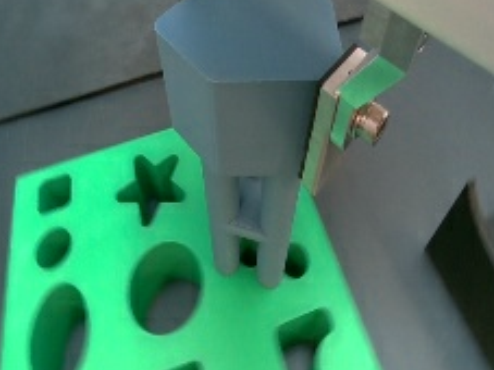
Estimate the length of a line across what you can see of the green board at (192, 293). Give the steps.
Actual span ~ 23.9 cm
Endpoints: (7, 293), (349, 293)
Apparent span = 349 - 7 = 342 px
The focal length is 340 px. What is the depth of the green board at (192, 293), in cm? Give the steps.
Depth = focal length * actual span / apparent span = 340 * 23.9 / 342 = 23.8 cm
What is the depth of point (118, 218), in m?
0.27
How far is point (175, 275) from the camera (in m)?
0.29
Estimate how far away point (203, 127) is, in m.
0.13
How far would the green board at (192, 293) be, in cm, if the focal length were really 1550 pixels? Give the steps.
Depth = focal length * actual span / apparent span = 1550 * 23.9 / 342 = 108.3 cm
